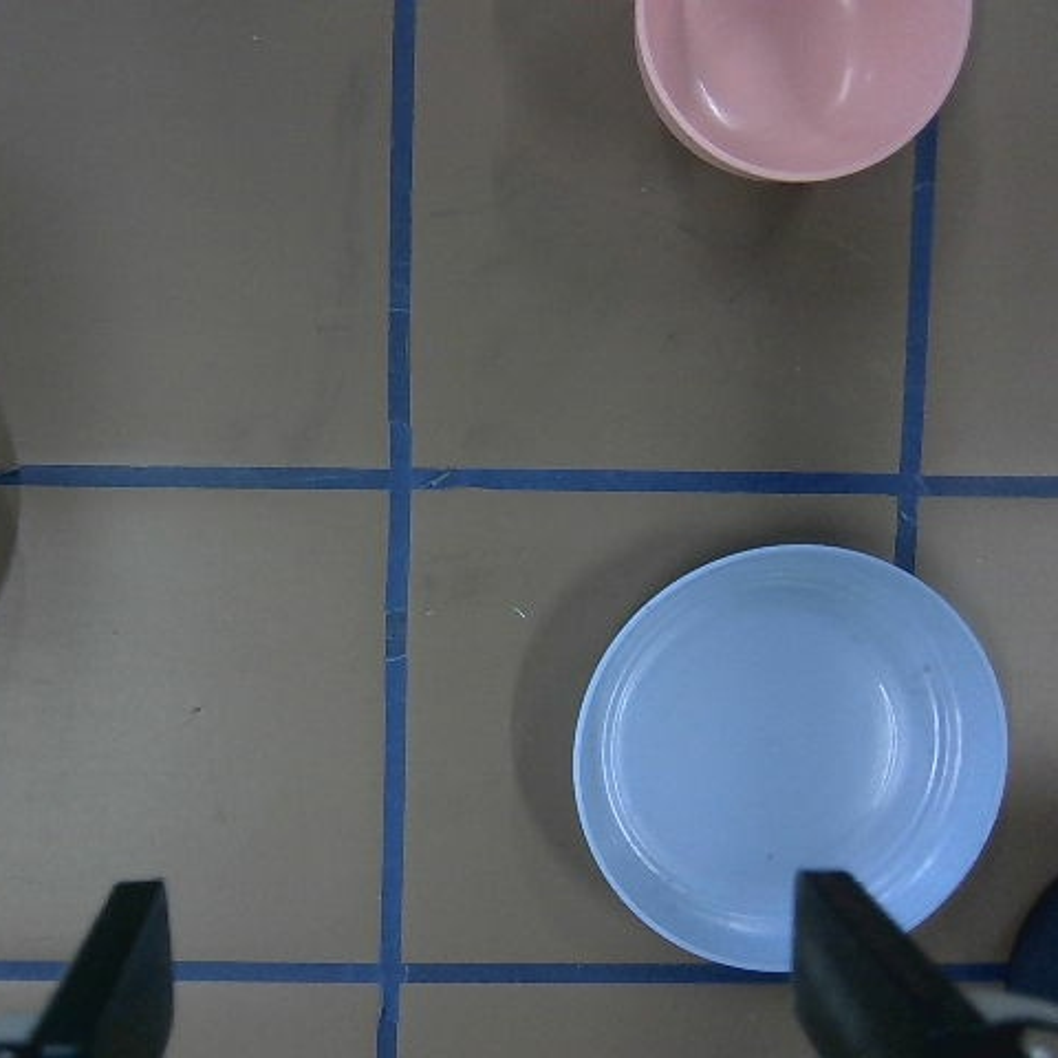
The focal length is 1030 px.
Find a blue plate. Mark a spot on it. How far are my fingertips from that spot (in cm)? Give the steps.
Where the fingertips would meet: at (474, 898), depth ≈ 16.0 cm
Blue plate: at (792, 757), depth ≈ 48.7 cm
Ahead = object depth - fingertip depth = 48.7 - 16.0 = 32.7 cm
Right of the fingertips ≈ 17.5 cm
Down from the fingertips ≈ 5.1 cm
Straight-line distance = sqrt(ahead^2 + right^2 + down^2) = sqrt(32.7^2 + 17.5^2 + 5.1^2) = 37.4 cm
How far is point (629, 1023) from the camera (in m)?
0.501
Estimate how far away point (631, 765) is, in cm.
48.5
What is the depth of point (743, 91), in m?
0.455
